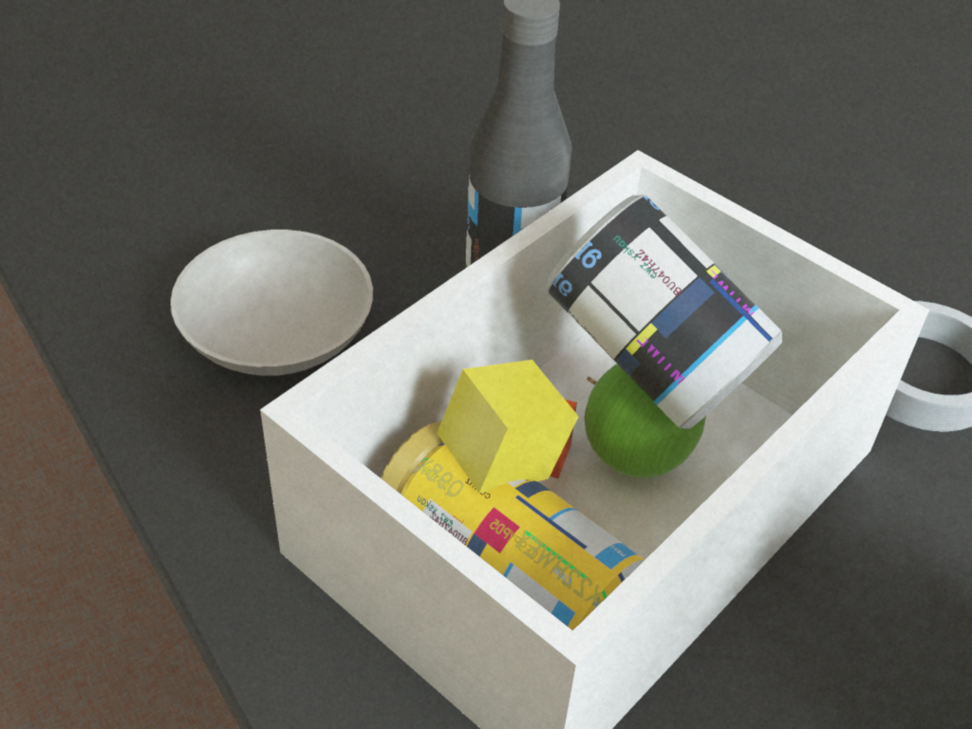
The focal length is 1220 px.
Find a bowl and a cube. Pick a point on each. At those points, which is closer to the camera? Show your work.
Bowl: pixel (271, 301), depth ≈ 81.4 cm
Cube: pixel (506, 423), depth ≈ 60.2 cm
Compare the depths: 60.2 < 81.4
Closer to the camera: cube
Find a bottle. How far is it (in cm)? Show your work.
Pixel: (518, 134)
Opposite edges: (473, 132), (567, 136)
Size in pixels = √((567 − 473)² + (136 − 132)²) = 94 px
Actual size ≈ 5.4 cm
Distance = focal length × actual size ÷ size in pixels = 1220 × 5.4 ÷ 94 = 70.1 cm
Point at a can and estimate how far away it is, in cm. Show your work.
Pixel: (663, 309)
Opposite edges: (585, 233), (737, 386)
Size in pixels = √((737 − 585)² + (386 − 233)²) = 216 px
Actual size ≈ 10.9 cm
Distance = focal length × actual size ÷ size in pixels = 1220 × 10.9 ÷ 216 = 61.6 cm
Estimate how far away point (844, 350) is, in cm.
70.6
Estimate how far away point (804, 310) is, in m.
0.711
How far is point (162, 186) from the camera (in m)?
0.899
